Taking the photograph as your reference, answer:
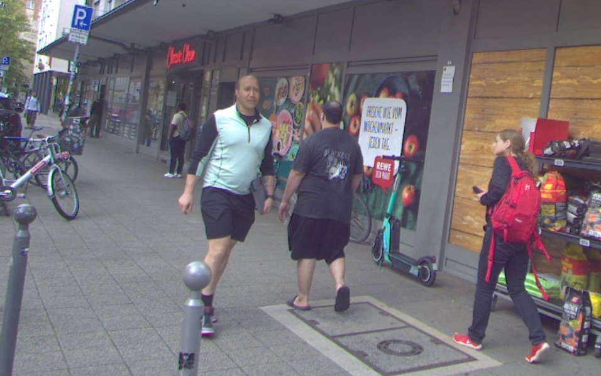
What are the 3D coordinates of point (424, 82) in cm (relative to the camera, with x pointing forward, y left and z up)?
(764, -155, 128)

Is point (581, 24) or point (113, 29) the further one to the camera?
point (113, 29)

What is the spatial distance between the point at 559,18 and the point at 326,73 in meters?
4.81

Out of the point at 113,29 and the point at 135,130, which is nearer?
the point at 113,29

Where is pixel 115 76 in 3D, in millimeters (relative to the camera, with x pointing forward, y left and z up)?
(26397, 7268, 4346)

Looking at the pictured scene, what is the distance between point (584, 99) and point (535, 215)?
197cm

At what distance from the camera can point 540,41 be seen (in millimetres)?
5890

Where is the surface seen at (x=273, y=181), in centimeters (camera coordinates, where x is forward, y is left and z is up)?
(499, 20, 6)

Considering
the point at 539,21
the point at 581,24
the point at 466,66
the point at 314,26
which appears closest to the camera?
the point at 581,24

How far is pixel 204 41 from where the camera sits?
627 inches

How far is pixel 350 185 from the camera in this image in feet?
16.7

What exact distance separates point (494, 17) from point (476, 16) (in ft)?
0.93

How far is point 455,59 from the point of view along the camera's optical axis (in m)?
6.96

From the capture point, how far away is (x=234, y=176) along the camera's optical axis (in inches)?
185

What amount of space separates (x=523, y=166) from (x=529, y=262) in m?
0.67

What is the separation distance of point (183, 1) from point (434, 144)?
7.04 m

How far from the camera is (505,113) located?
633 cm

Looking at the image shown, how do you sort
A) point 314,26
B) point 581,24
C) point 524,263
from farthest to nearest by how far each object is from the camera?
point 314,26, point 581,24, point 524,263

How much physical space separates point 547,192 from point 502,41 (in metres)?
2.58

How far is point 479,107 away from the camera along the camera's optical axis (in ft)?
21.9

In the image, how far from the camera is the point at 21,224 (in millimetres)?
8238

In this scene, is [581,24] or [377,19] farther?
[377,19]

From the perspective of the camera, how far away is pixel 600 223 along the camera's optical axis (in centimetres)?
447
